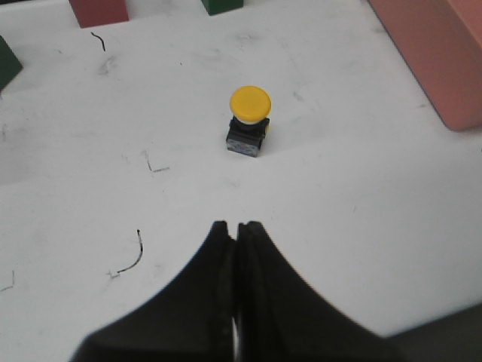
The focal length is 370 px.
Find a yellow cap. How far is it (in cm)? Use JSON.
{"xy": [250, 103], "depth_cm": 33.5}
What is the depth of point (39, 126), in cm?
39.9
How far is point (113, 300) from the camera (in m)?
0.32
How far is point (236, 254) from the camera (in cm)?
11.3
